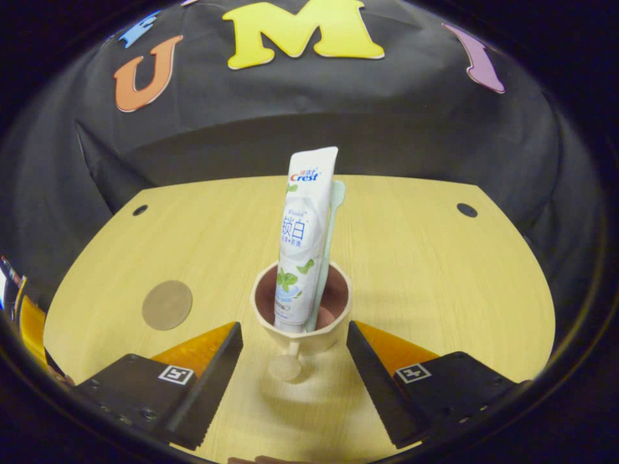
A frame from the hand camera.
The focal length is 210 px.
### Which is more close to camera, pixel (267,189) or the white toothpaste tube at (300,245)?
white toothpaste tube at (300,245)

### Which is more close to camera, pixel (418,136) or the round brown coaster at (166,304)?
round brown coaster at (166,304)

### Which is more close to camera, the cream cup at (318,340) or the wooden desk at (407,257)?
cream cup

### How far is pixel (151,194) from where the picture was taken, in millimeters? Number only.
493

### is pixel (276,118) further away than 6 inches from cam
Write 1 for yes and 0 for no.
1

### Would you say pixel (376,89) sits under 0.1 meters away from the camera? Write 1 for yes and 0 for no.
0

